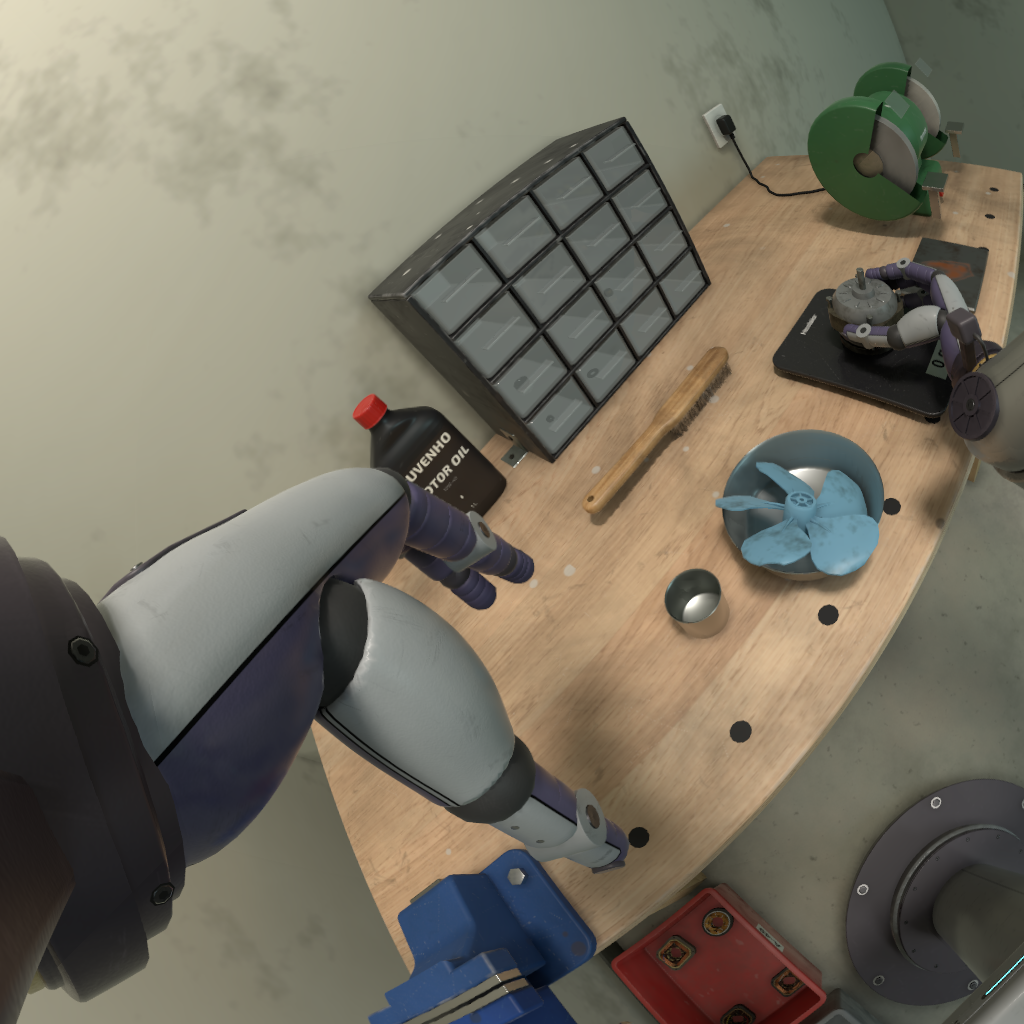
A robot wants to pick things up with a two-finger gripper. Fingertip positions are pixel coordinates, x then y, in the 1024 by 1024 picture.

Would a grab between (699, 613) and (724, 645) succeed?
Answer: Yes

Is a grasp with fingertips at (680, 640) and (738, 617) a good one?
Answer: No

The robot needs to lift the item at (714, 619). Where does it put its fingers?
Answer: [[705, 600], [719, 654]]

